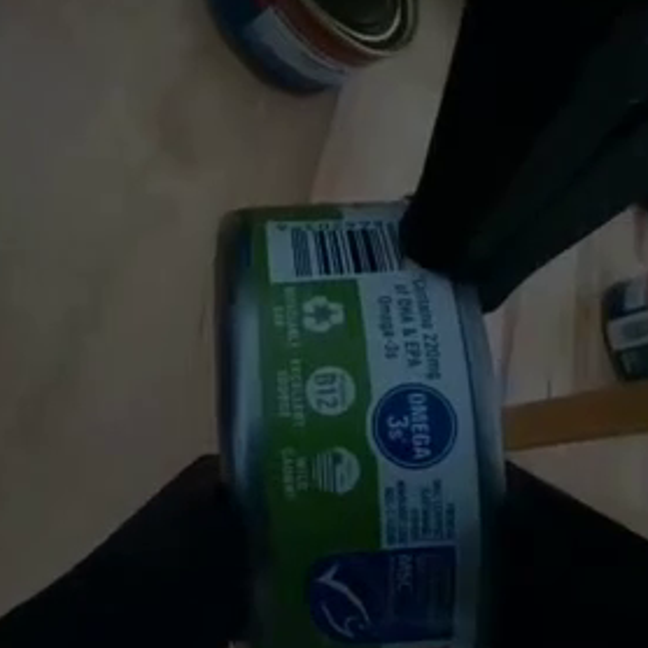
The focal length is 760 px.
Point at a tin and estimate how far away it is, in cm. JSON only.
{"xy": [362, 460], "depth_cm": 8.9}
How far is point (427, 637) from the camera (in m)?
0.09
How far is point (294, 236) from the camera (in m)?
0.10
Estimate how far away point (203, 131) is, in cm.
28.1
